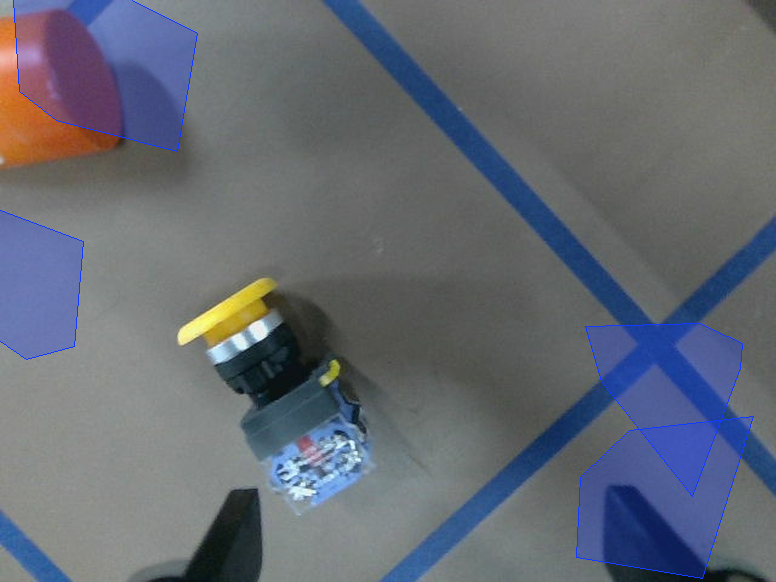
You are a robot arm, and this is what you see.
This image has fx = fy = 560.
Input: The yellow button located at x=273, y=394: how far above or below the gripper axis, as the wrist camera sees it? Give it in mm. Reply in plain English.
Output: Just 20 mm up.
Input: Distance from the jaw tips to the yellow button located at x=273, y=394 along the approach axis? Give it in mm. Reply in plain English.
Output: The yellow button located at x=273, y=394: 31 mm.
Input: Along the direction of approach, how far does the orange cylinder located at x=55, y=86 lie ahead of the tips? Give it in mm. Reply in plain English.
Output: Estimated 21 mm.
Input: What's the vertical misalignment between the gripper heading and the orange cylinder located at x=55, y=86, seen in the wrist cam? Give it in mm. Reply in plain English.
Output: It's 119 mm up.
